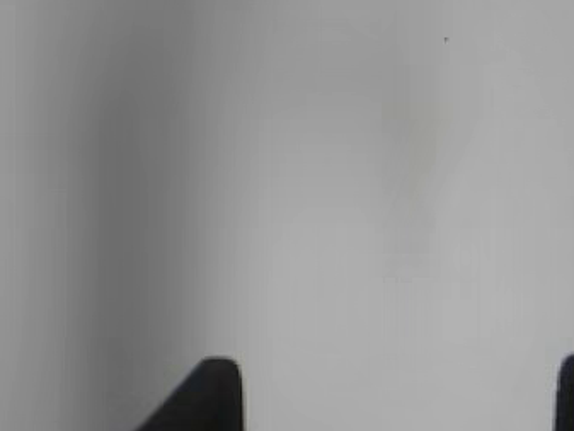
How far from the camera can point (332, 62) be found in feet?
1.107

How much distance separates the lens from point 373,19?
1.096 feet

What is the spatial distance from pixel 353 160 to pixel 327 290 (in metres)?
0.054

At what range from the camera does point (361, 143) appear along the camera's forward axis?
340 millimetres

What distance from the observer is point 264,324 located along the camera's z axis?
35.1 cm

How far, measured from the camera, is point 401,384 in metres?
0.349

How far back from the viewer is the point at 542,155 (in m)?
0.334

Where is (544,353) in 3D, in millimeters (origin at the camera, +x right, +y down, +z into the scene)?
(107, 57, 342)

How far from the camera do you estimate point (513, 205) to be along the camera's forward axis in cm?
33.7

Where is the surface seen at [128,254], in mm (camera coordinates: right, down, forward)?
(-64, 16, 353)

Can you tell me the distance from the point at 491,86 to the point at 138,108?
0.470ft

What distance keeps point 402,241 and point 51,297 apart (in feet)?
0.474

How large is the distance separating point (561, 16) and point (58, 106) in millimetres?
206

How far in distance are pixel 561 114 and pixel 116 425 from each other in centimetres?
22.2

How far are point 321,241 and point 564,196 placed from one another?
0.102m

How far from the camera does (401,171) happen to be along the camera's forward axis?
34.0cm

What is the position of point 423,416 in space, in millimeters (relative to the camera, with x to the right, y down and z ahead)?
(57, 84, 349)

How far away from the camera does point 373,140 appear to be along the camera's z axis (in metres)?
0.339
